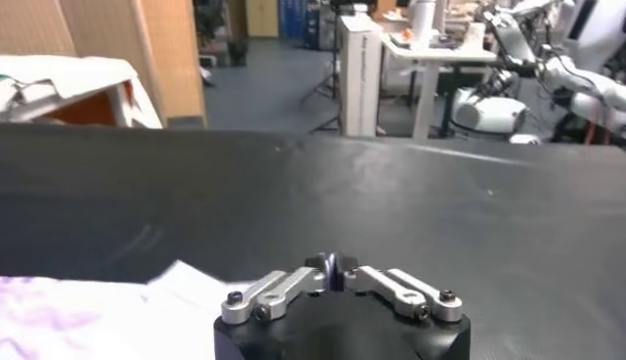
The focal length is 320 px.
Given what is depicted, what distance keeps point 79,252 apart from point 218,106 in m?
3.058

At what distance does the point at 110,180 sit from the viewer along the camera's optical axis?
0.399m

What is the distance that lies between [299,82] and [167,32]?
193.5 cm

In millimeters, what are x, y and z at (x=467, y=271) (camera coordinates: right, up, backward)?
(131, -74, -276)

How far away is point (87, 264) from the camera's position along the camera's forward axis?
280mm

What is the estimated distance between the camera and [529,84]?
360.6 cm

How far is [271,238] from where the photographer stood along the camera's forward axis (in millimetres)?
310

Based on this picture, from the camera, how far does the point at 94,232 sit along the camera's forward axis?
317 millimetres

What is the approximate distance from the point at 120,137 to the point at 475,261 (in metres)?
0.524

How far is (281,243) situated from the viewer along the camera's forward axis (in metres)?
0.305

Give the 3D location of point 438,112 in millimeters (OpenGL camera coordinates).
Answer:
(1125, 660, -2923)

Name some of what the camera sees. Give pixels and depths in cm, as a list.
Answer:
- shirt [78, 314]: 23.1 cm

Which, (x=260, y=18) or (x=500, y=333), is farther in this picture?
(x=260, y=18)

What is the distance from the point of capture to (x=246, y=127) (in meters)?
2.658

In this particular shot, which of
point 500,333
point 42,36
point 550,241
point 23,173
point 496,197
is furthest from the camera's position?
point 42,36

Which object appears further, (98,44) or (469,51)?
(98,44)

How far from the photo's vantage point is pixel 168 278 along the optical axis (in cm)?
26.6

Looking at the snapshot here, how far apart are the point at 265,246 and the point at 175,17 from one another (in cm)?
234.9
